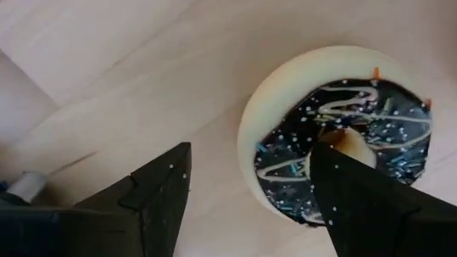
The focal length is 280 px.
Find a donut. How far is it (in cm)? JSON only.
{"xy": [341, 90], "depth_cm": 10.0}
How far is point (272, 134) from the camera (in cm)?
10.7
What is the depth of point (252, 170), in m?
0.115
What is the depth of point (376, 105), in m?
0.103
